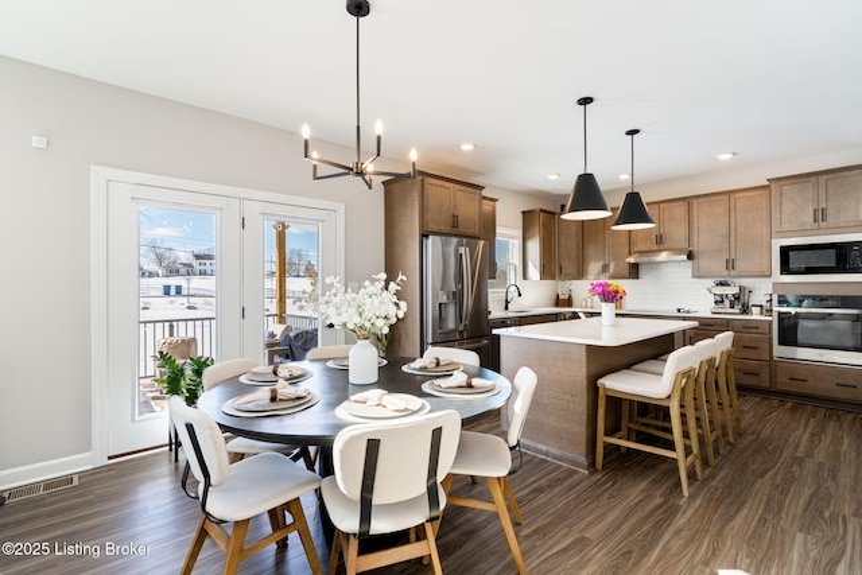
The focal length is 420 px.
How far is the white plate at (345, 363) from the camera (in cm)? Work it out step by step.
Edge pixels: (326, 363), (387, 363)
Physical size ≈ 39.1 cm
Size in the image = 387 − 326 = 61 px
Distance = focal length × physical size / size in the image = 420 × 39.1 / 61 = 269.2 cm
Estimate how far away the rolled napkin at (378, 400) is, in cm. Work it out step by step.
Edge pixels: (350, 397), (407, 408)
Physical size ≈ 24.1 cm
Size in the image = √((407 − 350)² + (408 − 397)²) = 58 px
Distance = focal length × physical size / size in the image = 420 × 24.1 / 58 = 174.5 cm
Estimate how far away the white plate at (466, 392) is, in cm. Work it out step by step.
Edge pixels: (421, 388), (498, 391)
Physical size ≈ 36.6 cm
Size in the image = √((498 − 421)² + (391 − 388)²) = 77 px
Distance = focal length × physical size / size in the image = 420 × 36.6 / 77 = 199.6 cm
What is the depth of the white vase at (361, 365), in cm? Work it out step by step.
Edge pixels: (363, 339), (363, 385)
Physical size ≈ 24.1 cm
Size in the image = 385 − 339 = 46 px
Distance = focal length × physical size / size in the image = 420 × 24.1 / 46 = 220.0 cm
